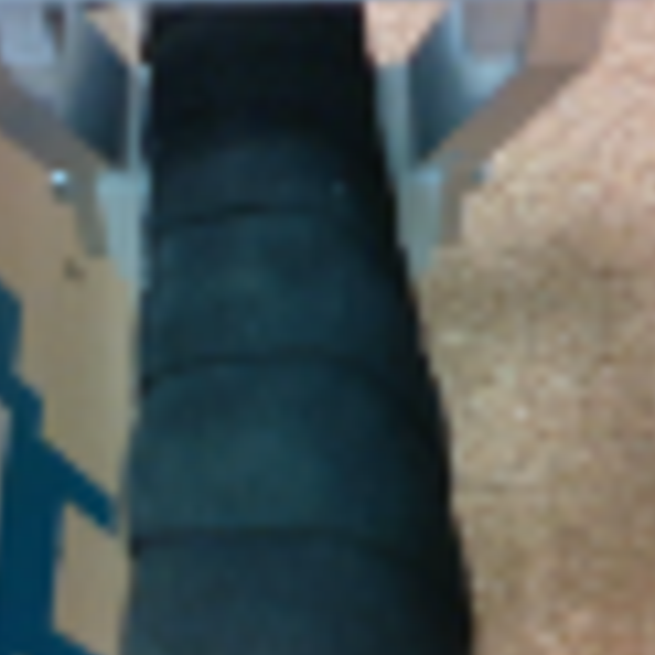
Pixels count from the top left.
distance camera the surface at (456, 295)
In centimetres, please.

30.6

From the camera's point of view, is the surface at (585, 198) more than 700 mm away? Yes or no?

No.

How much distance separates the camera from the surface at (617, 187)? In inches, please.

12.1

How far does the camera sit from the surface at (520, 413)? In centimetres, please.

27.8

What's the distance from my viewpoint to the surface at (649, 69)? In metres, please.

0.325

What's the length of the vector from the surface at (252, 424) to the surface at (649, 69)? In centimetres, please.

25.5

